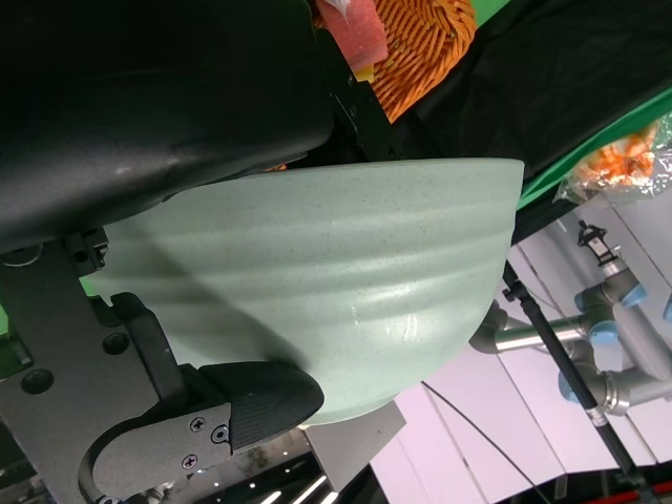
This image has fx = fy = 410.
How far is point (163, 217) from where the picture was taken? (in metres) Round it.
0.08 metres
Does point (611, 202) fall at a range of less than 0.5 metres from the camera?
no
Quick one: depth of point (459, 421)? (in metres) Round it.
1.98 metres
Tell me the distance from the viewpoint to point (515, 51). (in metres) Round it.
0.75 metres
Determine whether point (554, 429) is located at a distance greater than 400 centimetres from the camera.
no
